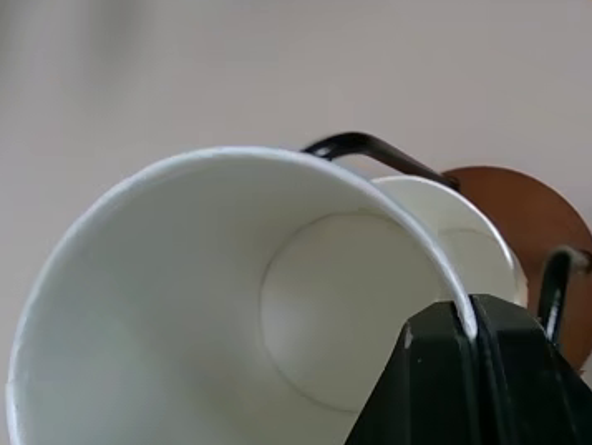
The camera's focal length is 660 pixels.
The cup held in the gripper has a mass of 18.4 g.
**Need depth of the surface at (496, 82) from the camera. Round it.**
Close to 11 inches.

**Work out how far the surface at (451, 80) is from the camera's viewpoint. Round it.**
It's 11 inches away.

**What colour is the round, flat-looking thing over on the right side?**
It is brown.

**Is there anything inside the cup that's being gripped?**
No, the gripped cup looks empty.

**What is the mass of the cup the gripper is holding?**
18.4 g

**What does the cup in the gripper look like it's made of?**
It looks like it's made of paper or thin plastic.

